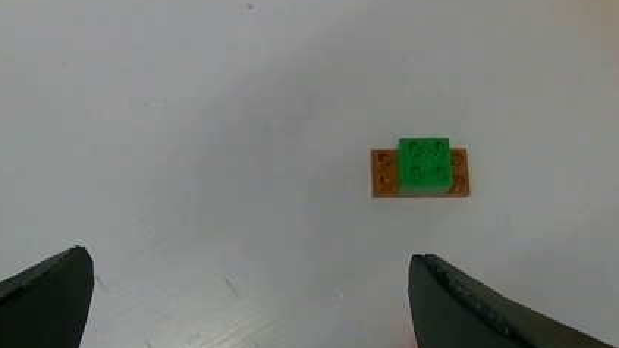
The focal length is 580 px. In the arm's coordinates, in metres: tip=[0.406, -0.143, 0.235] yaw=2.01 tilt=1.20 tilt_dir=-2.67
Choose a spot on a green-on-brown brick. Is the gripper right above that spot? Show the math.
Green-on-brown brick: pixel (421, 169)
Where the gripper would land: (291, 333)
Gap right in the image: about 0.081 m
Gap up in the image: about 0.097 m
Image right, in the arm's axes = (cos(yaw), sin(yaw)) = (cos(2.01), sin(2.01)) = (-0.425, 0.905)
Image up, in the arm's axes = (-sin(yaw), cos(yaw)) = (-0.905, -0.425)
Move = gap right * image right + gap up * image up = 0.081 * (-0.425, 0.905) + 0.097 * (-0.905, -0.425) = (-0.122, 0.032) m
Target = tip + move = (0.406, -0.143) + (-0.122, 0.032) = (0.284, -0.111) m
Length of the move = sqrt((-0.122)^2 + 0.032^2) = 0.126 m
Lined up (within 0.02 m)? 0.126 >= 0.02, so no
